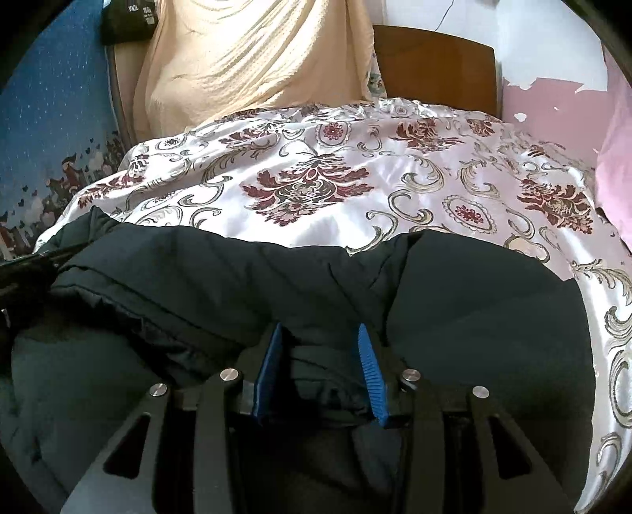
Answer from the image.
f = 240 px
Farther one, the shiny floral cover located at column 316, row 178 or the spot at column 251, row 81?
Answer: The spot at column 251, row 81.
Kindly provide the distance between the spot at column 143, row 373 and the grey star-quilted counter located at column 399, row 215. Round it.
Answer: Grey star-quilted counter not visible.
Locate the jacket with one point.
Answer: column 473, row 297
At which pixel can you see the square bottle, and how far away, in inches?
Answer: Can't see any square bottle.
